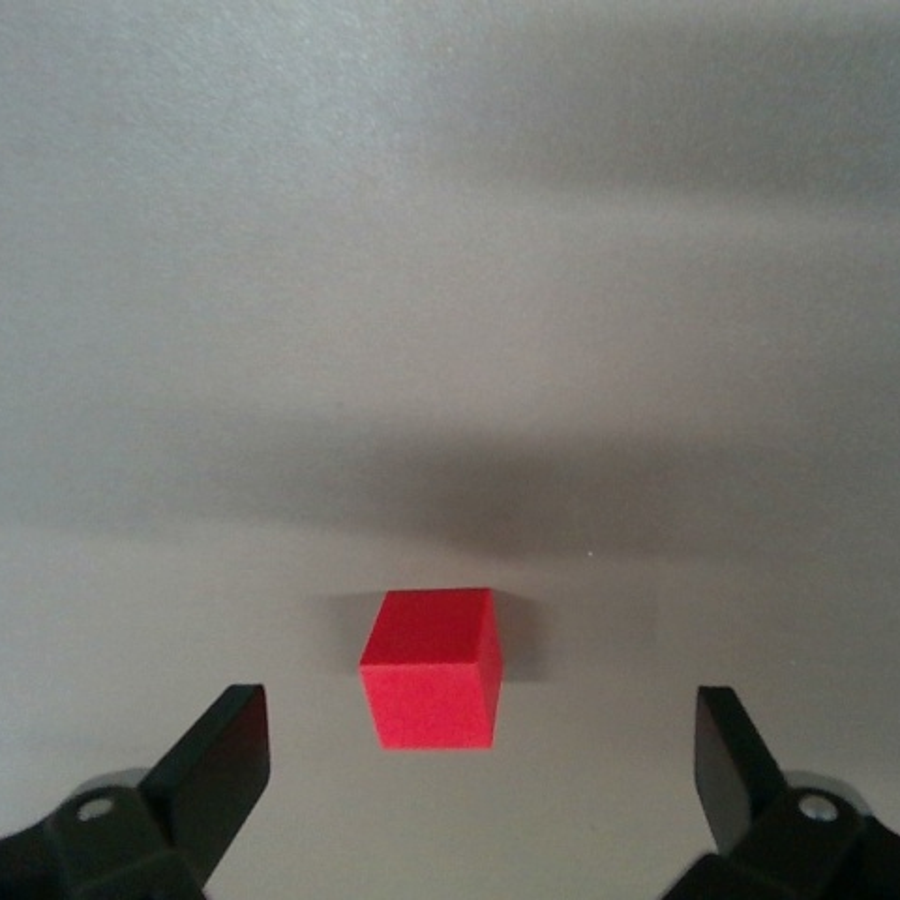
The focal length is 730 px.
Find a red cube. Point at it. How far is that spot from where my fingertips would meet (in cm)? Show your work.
Where the fingertips would meet: at (483, 732), depth ≈ 16.4 cm
Red cube: at (434, 655), depth ≈ 20.3 cm
Forward = object depth - fingertip depth = 20.3 - 16.4 = 3.9 cm
Right of the fingertips ≈ -1.6 cm
Down from the fingertips ≈ -0.7 cm
Total distance = sqrt(forward^2 + right^2 + down^2) = sqrt(3.9^2 + (-1.6)^2 + (-0.7)^2) = 4.3 cm
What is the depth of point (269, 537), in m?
0.224
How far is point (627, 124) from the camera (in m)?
0.162
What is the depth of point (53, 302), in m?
0.194
